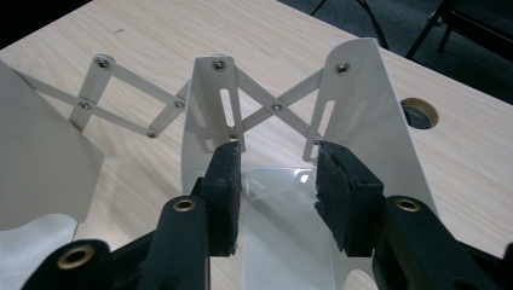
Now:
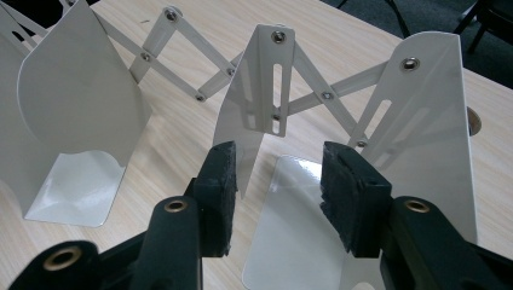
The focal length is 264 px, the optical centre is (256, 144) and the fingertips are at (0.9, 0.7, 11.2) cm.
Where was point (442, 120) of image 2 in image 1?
[379, 106]
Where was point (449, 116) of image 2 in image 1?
[384, 102]
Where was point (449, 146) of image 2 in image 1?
[389, 126]
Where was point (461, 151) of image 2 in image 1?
[400, 128]
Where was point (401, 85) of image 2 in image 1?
[339, 85]
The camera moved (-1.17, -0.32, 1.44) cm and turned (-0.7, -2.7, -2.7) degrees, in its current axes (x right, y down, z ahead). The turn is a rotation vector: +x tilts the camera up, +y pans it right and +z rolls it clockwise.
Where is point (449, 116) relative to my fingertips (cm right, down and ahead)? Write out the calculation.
Same point in image 1: (384, 102)
Lens distortion: small
Corrected for the turn = (384, 102) rotated by (0.7, 2.7, 2.7) degrees = (402, 104)
Shift in x = 402 − 449 = -47 px
Pixels from centre = 402 − 256 = 146 px
Depth = (focal length × move right − pixels from centre × move ahead) / shift = (264 × (-1.17) − 146 × 1.44) / (-47) = (-308.88 − 210.24) / (-47) = -519.12 / (-47) = 11.0 cm
Right of the camera ≈ 8.2 cm
Down from the camera ≈ -1.2 cm
From the fingertips = (right, down, depth) − fingertips = (8.2, -1.2, 11.0) − (0.9, 0.7, 11.2) = (7.3, -1.9, -0.2) cm
Is that point where the fingertips would close? no
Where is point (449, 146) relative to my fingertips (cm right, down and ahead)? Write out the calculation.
Same point in image 1: (389, 126)
Lens distortion: small
Corrected for the turn = (389, 126) rotated by (0.7, 2.7, 2.7) degrees = (406, 129)
Shift in x = 406 − 449 = -43 px
Pixels from centre = 406 − 256 = 150 px
Depth = (focal length × move right − pixels from centre × move ahead) / shift = (264 × (-1.17) − 150 × 1.44) / (-43) = (-308.88 − 216) / (-43) = -524.88 / (-43) = 12.2 cm
Right of the camera = (x − centre x) × depth / focal length = (449 − 256) × 12.2 / 264 = 8.9 cm
Down from the camera = (y − centre y) × depth / focal length = (146 − 144) × 12.2 / 264 = 0.1 cm
From the fingertips = (right, down, depth) − fingertips = (8.9, 0.1, 12.2) − (0.9, 0.7, 11.2) = (8.0, -0.6, 1.0) cm
Is that point where the fingertips would close? no
